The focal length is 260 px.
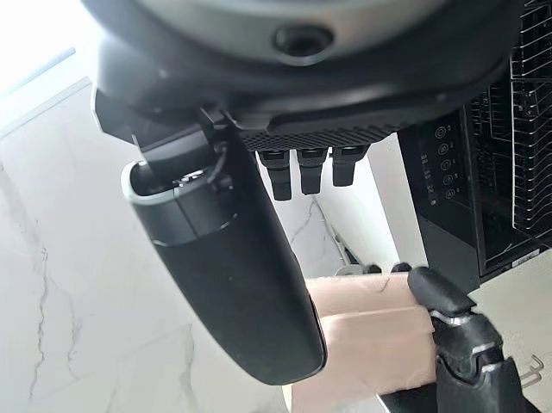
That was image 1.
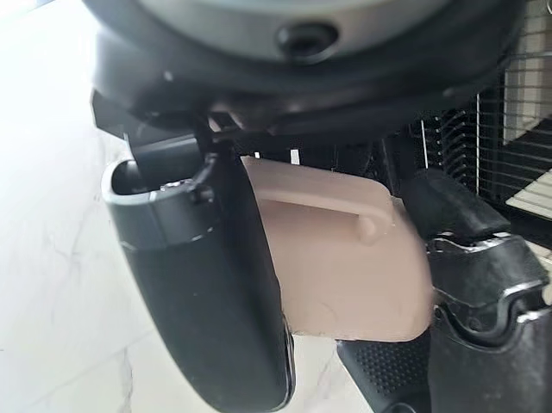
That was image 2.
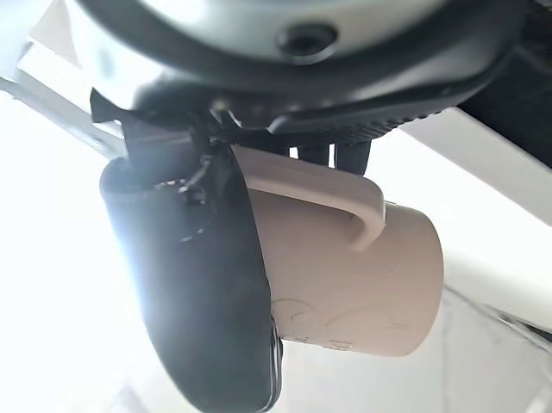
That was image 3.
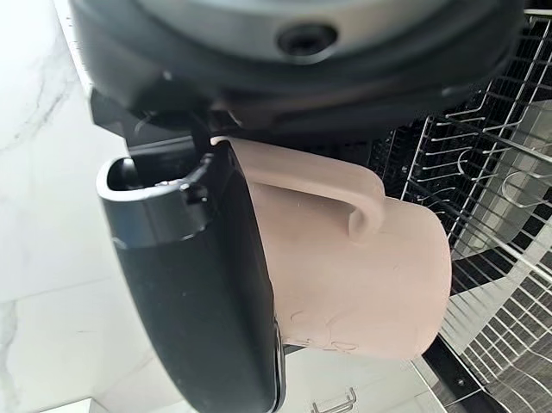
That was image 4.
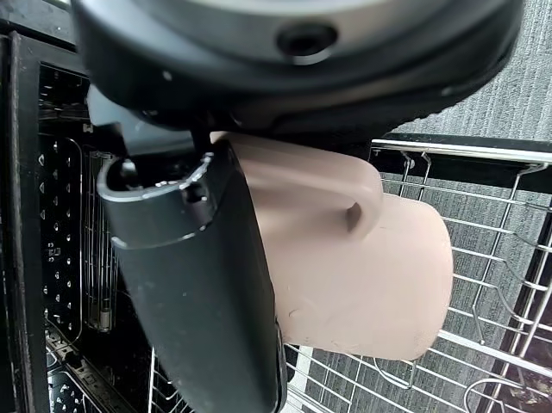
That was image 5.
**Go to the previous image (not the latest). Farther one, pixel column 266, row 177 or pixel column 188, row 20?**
pixel column 266, row 177

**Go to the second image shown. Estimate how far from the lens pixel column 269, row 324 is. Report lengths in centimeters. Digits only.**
7.3

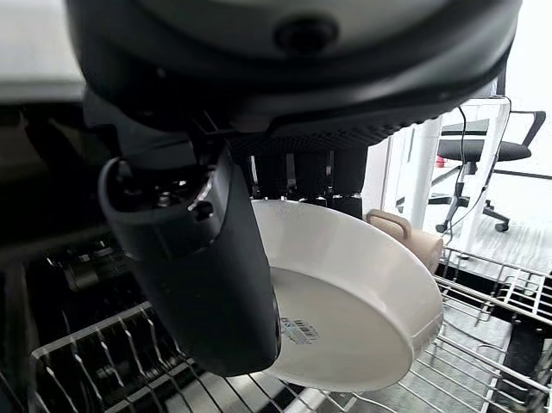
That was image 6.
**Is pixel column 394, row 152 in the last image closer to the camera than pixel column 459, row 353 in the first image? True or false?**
false

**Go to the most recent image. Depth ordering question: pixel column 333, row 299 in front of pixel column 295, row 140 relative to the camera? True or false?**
false

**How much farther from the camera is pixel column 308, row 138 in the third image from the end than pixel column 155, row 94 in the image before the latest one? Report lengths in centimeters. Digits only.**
2.1

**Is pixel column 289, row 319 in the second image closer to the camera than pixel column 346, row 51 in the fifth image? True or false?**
false

